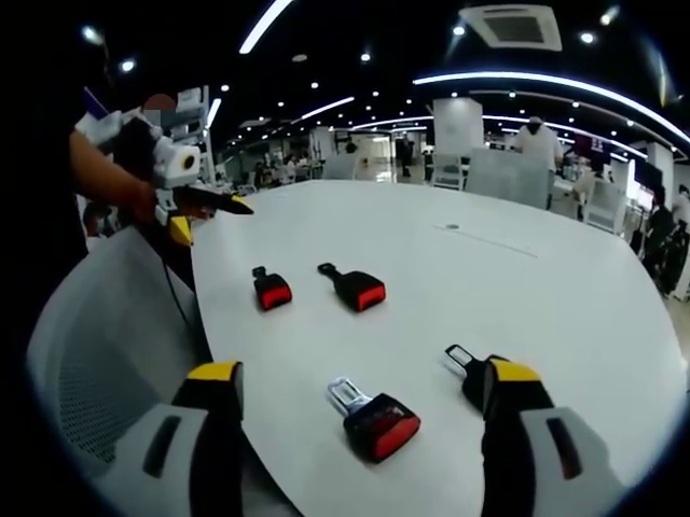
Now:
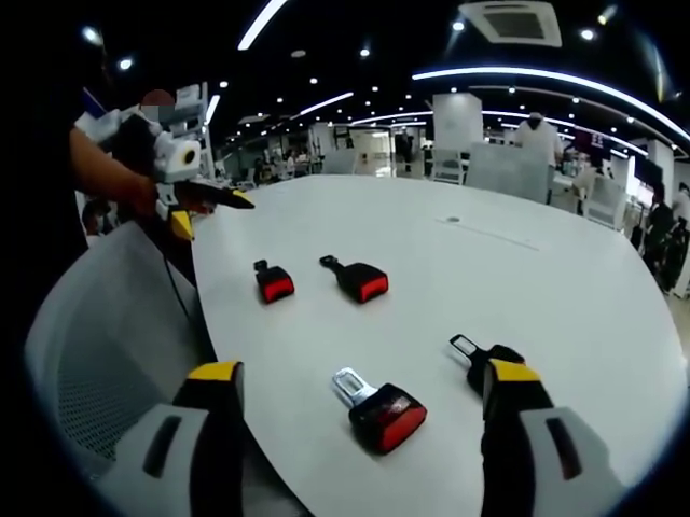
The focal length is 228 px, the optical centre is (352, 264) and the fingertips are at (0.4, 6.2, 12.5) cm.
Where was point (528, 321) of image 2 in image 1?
[525, 329]
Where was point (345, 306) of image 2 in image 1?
[342, 314]
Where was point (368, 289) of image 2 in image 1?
[365, 297]
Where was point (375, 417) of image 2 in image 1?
[369, 426]
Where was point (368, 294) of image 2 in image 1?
[365, 303]
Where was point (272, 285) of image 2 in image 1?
[270, 293]
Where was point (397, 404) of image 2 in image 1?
[391, 414]
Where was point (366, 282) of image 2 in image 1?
[363, 291]
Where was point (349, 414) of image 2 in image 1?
[344, 422]
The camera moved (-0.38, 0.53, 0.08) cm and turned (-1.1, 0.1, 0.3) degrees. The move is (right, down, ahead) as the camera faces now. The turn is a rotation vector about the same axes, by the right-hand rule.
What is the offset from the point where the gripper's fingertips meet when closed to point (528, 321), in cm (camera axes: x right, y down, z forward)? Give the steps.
In image 1: (525, 329)
Lens distortion: too large to triangulate
Depth by eye ≈ 23.1 cm
Right of the camera ≈ 23.5 cm
Down from the camera ≈ 7.6 cm
Offset = (right, down, depth) − fingertips = (23.5, 7.6, 23.1) − (0.4, 6.2, 12.5) = (23.1, 1.4, 10.6) cm
Between the fingers? no
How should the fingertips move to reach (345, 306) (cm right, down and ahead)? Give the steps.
In image 1: (342, 314)
Lens distortion: small
Corrected for the turn = (342, 314) rotated by (1.1, -0.1, -0.3) degrees = (342, 309)
Shift in x = 342 − 345 = -3 px, too small to triangulate
Depth by eye ≈ 30.6 cm
Right of the camera = (x − centre x) × depth / focal length = (345 − 352) × 30.6 / 228 = -0.9 cm
Down from the camera = (y − centre y) × depth / focal length = (306 − 264) × 30.6 / 228 = 5.6 cm
Offset = (right, down, depth) − fingertips = (-0.9, 5.6, 30.6) − (0.4, 6.2, 12.5) = (-1.3, -0.6, 18.1) cm
Between the fingers? no
